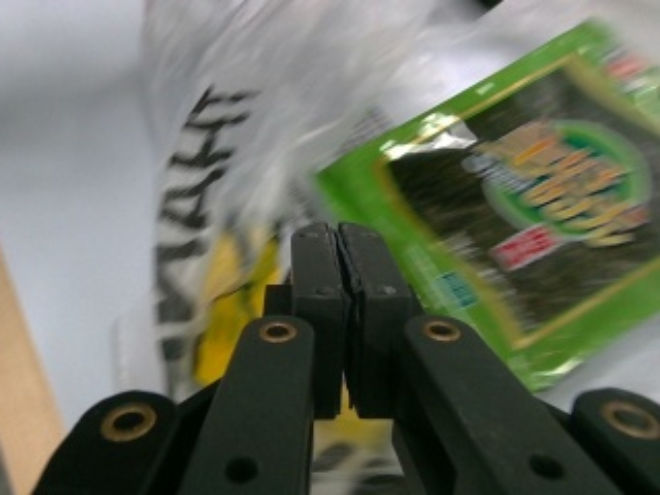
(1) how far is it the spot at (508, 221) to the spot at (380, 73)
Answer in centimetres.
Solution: Looks like 10.6 cm.
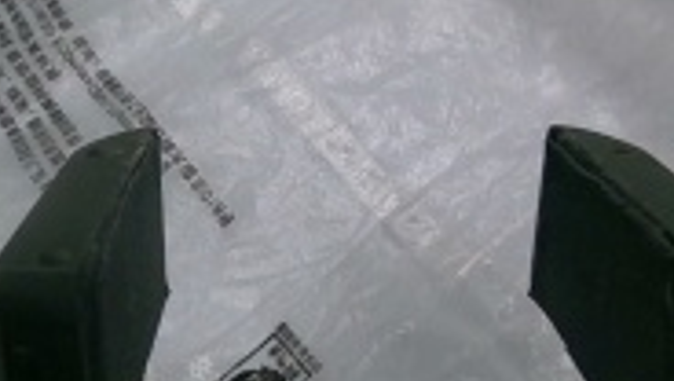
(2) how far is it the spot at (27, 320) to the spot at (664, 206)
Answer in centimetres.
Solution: Looks like 6.3 cm.
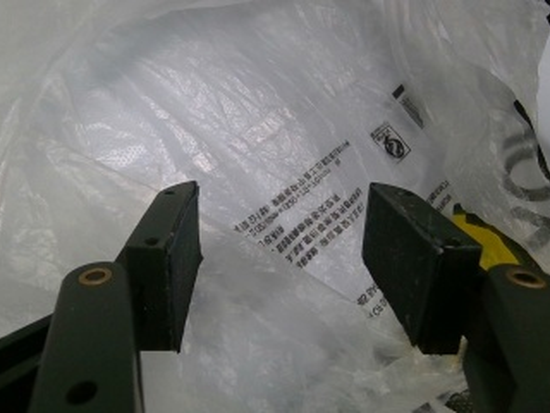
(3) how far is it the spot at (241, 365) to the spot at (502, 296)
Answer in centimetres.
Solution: Looks like 8.4 cm.
